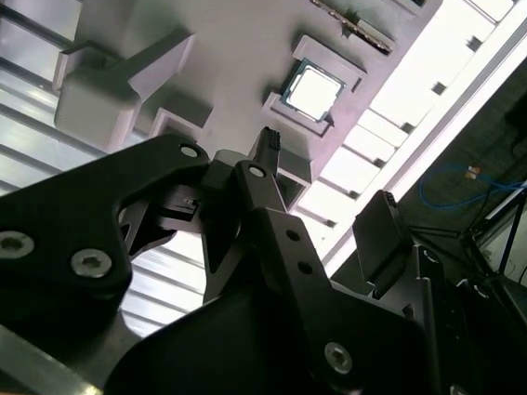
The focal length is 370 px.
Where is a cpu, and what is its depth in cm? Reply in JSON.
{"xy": [312, 87], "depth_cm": 27.7}
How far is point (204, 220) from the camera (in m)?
0.110
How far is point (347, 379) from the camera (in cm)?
6.1
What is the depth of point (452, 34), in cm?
27.6
